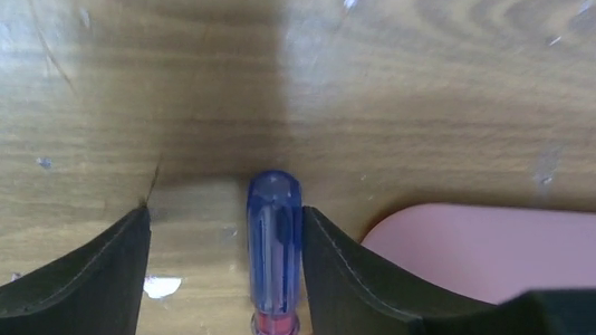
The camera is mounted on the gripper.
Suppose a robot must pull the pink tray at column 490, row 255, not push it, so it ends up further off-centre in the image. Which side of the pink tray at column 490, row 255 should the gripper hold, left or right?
right

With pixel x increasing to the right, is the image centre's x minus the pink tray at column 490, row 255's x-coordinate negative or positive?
negative

